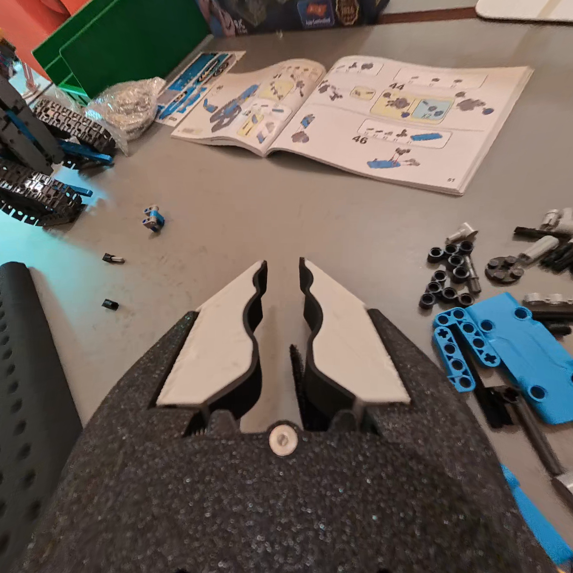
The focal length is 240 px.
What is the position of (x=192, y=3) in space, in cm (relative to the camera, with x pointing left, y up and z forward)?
(16.5, 49.9, 42.4)

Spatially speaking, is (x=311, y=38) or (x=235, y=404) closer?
(x=235, y=404)

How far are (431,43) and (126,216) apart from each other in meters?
0.377

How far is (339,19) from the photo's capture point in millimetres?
299

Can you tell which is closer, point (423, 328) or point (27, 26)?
point (423, 328)

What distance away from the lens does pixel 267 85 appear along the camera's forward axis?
10.91 inches

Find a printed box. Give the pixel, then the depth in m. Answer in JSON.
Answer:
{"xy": [294, 12], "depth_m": 0.322}

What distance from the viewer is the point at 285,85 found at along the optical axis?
0.266m

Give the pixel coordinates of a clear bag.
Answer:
(127,105)

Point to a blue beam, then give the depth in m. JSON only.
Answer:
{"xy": [455, 350], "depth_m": 0.122}

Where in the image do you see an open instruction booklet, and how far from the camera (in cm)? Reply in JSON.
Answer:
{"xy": [356, 114], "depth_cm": 21.5}

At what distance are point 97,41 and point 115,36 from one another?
0.095 ft

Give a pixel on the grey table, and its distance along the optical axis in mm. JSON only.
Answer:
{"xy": [279, 217], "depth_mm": 211}

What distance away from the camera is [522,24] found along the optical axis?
20.6cm

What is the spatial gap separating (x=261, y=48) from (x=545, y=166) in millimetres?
404

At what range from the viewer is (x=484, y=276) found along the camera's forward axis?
0.138 meters

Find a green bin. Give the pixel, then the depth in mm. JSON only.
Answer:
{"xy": [124, 40], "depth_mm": 386}

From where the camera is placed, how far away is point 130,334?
21.3 centimetres

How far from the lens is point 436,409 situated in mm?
61

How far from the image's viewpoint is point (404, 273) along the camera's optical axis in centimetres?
15.4

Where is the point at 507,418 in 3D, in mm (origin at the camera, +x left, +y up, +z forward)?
(-97, -58, 106)

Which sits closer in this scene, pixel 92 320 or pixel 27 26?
pixel 92 320

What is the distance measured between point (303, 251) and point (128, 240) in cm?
21.4
